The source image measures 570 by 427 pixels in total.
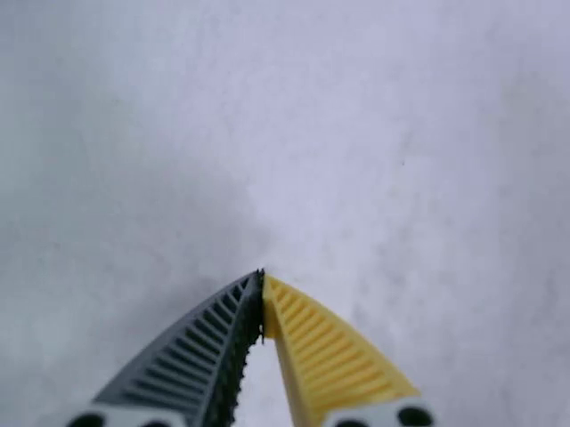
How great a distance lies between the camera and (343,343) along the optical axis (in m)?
0.10

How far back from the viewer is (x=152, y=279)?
143mm

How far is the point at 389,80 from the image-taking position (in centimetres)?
14.5

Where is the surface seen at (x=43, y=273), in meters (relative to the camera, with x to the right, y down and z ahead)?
(-0.085, 0.021, 0.142)

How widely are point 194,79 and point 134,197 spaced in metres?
0.05

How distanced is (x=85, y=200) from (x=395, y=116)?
114 mm

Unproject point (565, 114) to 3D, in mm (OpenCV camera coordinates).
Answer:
(102, -37, 146)

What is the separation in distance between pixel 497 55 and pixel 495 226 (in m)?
0.06

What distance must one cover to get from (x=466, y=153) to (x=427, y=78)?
3.0cm

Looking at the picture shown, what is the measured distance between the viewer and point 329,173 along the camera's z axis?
145 mm

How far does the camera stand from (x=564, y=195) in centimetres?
14.6

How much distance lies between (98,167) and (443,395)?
14.7 cm

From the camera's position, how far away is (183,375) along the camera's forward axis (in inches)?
3.39

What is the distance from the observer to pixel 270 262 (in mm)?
144

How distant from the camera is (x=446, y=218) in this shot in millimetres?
145

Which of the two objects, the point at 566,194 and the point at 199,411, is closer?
the point at 199,411

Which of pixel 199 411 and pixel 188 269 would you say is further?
pixel 188 269

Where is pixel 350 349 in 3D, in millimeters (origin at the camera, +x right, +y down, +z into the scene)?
(15, 32, 94)

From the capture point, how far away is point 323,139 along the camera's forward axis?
145 mm

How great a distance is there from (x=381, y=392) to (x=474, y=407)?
0.279 ft
